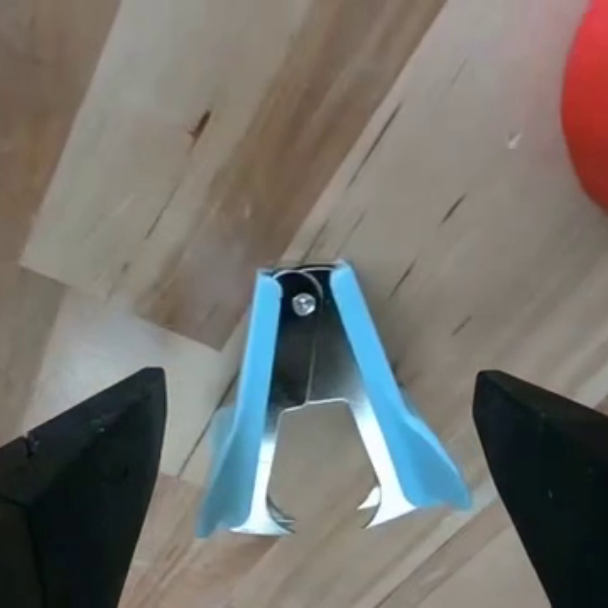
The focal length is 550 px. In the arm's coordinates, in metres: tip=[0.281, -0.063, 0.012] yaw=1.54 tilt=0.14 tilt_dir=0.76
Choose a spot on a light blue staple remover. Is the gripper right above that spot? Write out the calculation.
Light blue staple remover: pixel (314, 358)
Going straight down, the gripper lands at: (319, 392)
Error right in the image ≈ 0.000 m
Error up in the image ≈ 0.007 m
Image right, in the arm's axes = (cos(yaw), sin(yaw)) = (cos(1.54), sin(1.54)) = (0.031, 1.000)
Image up, in the arm's axes = (-sin(yaw), cos(yaw)) = (-1.000, 0.031)
Move = error right * image right + error up * image up = 0.000 * (0.031, 1.000) + 0.007 * (-1.000, 0.031) = (-0.007, 0.000) m
New position = tip + move = (0.281, -0.063) + (-0.007, 0.000) = (0.274, -0.063) m
Length of the move = sqrt((-0.007)^2 + 0.000^2) = 0.007 m
Lined up (within 0.02 m)? 0.007 < 0.02, so yes
